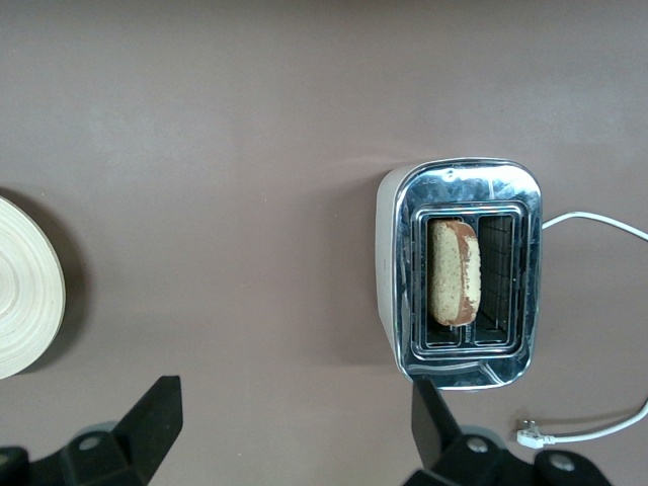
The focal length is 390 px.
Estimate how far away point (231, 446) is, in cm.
63.9
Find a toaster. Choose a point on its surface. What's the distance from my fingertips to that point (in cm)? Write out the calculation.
Where the fingertips would meet: at (300, 387), depth ≈ 16.4 cm
Toaster: at (405, 294), depth ≈ 41.2 cm
Forward = object depth − fingertip depth = 41.2 − 16.4 = 24.8 cm
Right of the fingertips ≈ 9.4 cm
Down from the fingertips ≈ -0.8 cm
Straight-line distance = √(forward² + right² + down²) = √(24.8² + 9.4² + (-0.8)²) = 26.5 cm
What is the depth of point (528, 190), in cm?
39.0
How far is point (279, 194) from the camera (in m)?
0.570
